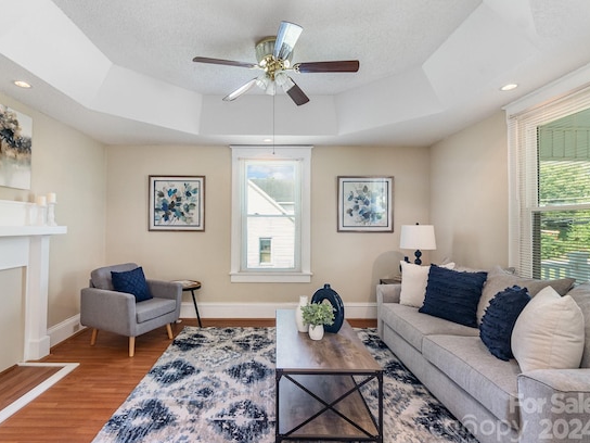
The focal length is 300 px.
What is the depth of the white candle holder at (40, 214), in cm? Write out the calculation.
Edge pixels: (41, 205), (40, 225)
Actual size ≈ 19.8 cm
Size in pixels = √((41 - 40)² + (225 - 205)²) = 20 px
Distance from the camera = focal length · actual size / size in pixels = 300 · 19.8 / 20 = 297.0 cm
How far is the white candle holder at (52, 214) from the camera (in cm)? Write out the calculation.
Edge pixels: (51, 199), (51, 225)
Actual size ≈ 26.8 cm
Size in pixels = 225 - 199 = 26 px
Distance from the camera = focal length · actual size / size in pixels = 300 · 26.8 / 26 = 309.2 cm
